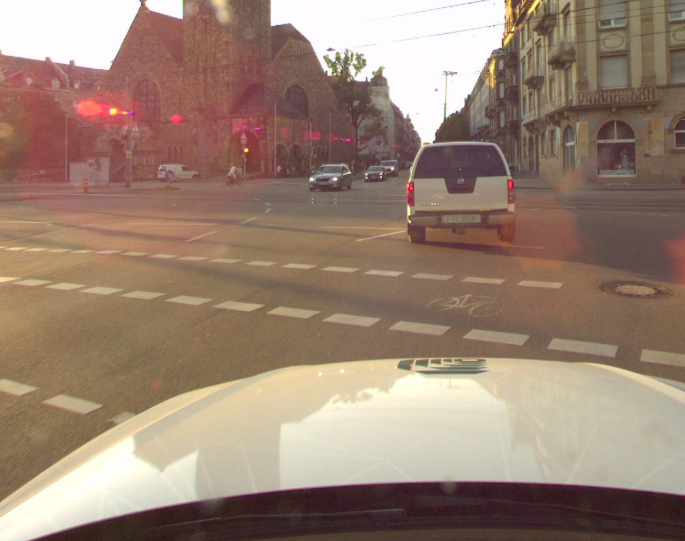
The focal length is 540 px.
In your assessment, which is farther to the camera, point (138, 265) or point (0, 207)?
point (0, 207)

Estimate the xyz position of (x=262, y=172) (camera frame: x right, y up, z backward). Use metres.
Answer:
(-8.15, 10.33, -58.96)

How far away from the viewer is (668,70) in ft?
87.8

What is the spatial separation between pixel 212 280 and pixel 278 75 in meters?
65.8

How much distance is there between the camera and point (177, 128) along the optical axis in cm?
6495

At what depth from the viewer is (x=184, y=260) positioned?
9546 mm

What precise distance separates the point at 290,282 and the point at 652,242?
240 inches

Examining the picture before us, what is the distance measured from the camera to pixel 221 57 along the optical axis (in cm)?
5973

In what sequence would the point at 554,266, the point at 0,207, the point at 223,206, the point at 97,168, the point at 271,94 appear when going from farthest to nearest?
the point at 271,94 → the point at 97,168 → the point at 0,207 → the point at 223,206 → the point at 554,266

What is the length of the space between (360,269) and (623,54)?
28460 mm

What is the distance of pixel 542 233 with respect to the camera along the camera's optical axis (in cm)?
1021

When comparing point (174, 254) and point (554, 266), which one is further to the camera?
point (174, 254)

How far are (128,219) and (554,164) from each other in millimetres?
30278

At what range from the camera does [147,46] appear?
65.8 m

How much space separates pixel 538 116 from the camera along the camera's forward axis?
130 ft

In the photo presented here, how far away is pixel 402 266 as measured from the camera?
7785 millimetres

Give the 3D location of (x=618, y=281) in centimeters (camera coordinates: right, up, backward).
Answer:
(334, -17, -630)

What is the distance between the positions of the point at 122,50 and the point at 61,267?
2691 inches

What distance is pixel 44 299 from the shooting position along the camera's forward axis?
23.9ft

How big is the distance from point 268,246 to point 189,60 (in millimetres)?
59093

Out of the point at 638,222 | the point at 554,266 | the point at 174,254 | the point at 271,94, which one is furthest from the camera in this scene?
the point at 271,94

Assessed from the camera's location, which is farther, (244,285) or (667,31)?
(667,31)

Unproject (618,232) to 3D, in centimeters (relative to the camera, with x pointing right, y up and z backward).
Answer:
(545, 67, -1012)
